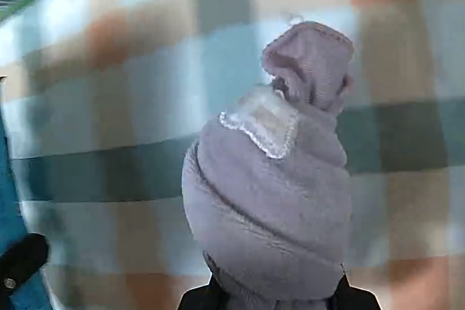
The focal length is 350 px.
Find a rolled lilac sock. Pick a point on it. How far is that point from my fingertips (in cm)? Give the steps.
Where the fingertips would meet: pixel (280, 266), depth ~ 12.9 cm
Rolled lilac sock: pixel (269, 184), depth ~ 9.0 cm
Forward = object depth - fingertip depth = 9.0 - 12.9 = -3.9 cm
Right of the fingertips ~ -0.3 cm
Down from the fingertips ~ -3.3 cm
Straight-line distance = sqrt(forward**2 + right**2 + down**2) = sqrt((-3.9)**2 + (-0.3)**2 + (-3.3)**2) = 5.1 cm
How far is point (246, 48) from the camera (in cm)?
14.3
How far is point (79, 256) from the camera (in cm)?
17.9
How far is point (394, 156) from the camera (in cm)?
13.8
